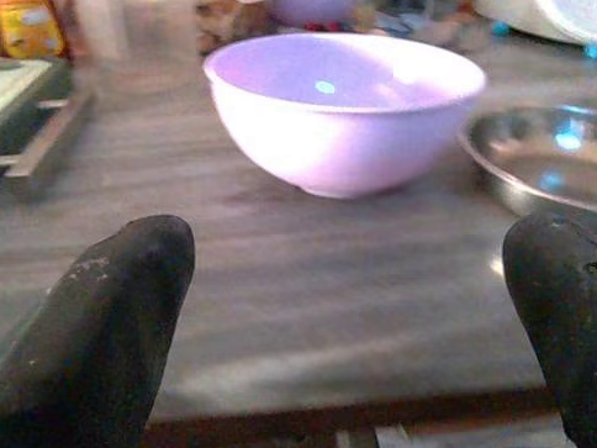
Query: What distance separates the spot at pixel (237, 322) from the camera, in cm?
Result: approximately 19.0 cm
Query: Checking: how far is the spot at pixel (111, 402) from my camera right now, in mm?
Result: approximately 67 mm
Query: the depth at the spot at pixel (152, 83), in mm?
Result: approximately 397 mm
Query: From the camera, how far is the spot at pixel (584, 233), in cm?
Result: approximately 8.4 cm
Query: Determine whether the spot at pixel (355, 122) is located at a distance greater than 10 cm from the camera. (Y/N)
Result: Y
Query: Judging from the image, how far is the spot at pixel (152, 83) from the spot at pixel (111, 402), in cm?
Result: approximately 36.8 cm
